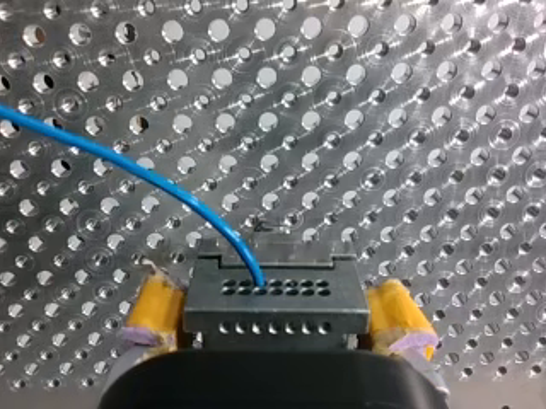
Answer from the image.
Q1. Estimate the depth separation of the spot at <249, 57> relative to the dark grey connector block at <275, 307>. (Unit: millimetres) Roughly is fine. Just the number.
A1. 115

Q2. What is the depth value of the spot at <166, 261>? (Unit: millimetres) Roughly is fine. Just the number.
A2. 272

Q3. The spot at <514, 220> from the dark grey connector block at <275, 307>, distance? (Unit: millimetres) Roughly is fine. Just the number.
A3. 194

Q4. From the spot at <166, 261>, how far is the spot at <4, 188>? (Unit: millimetres) Roughly is fine. Just the number.
A4. 87

Q5. How far is the spot at <299, 89> away from the spot at <249, 57>? (Unit: millimetres) Roughly is fine. Just the number.
A5. 27

Q6. Kindly provide the distance between the spot at <248, 34> and the spot at <87, 164>. (Unit: millimetres) Roughly is fine. Just the number.
A6. 98

Q7. How far away from the viewer does the spot at <4, 188> sit? (Unit: millimetres) Roughly is fine. Just the number.
A7. 255

Q8. How far is the spot at <514, 220> from me, looking through this camera? (Unit: millimetres) Roughly is fine. Just the number.
A8. 266

